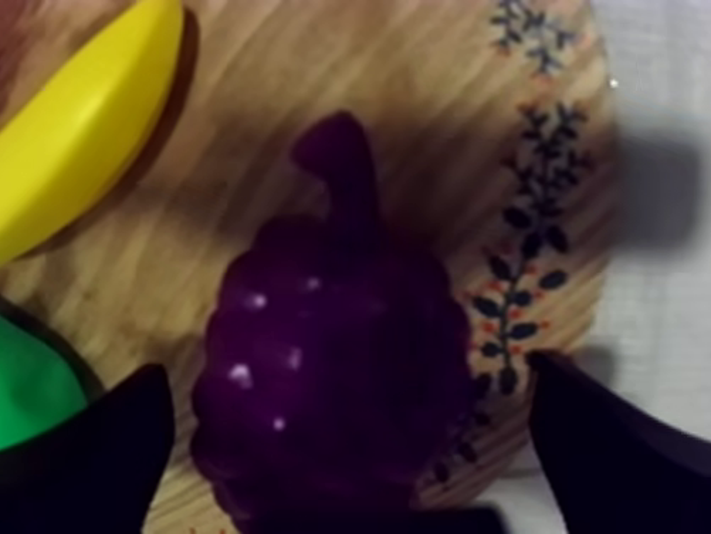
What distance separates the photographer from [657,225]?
0.478ft

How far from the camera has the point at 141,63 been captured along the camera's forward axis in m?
0.122

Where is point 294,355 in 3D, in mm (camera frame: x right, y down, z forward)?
(-12, 18, 108)

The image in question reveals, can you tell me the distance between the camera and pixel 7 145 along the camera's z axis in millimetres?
123

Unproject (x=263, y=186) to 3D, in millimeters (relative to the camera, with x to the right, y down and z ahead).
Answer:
(-26, -23, 153)

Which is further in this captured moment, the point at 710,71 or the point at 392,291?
the point at 710,71

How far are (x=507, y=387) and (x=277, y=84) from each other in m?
0.108

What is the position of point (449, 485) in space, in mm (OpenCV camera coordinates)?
(31, 71, 169)

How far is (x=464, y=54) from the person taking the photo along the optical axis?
0.131m

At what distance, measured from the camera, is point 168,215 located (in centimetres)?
16.0

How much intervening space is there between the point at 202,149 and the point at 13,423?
0.102 m

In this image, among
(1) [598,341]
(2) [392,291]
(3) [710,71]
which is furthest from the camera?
(1) [598,341]

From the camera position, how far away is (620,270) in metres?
0.151

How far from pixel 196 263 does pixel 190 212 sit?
0.016m

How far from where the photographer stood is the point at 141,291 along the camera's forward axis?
0.559 ft

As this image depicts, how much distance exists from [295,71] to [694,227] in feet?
0.415

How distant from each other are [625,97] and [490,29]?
0.044 m

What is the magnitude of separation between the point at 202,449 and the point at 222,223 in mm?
67

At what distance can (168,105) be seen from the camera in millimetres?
149

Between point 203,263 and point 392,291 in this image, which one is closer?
point 392,291

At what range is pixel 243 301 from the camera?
0.376 ft

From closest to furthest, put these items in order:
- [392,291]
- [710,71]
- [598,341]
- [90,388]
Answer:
[392,291] < [710,71] < [598,341] < [90,388]
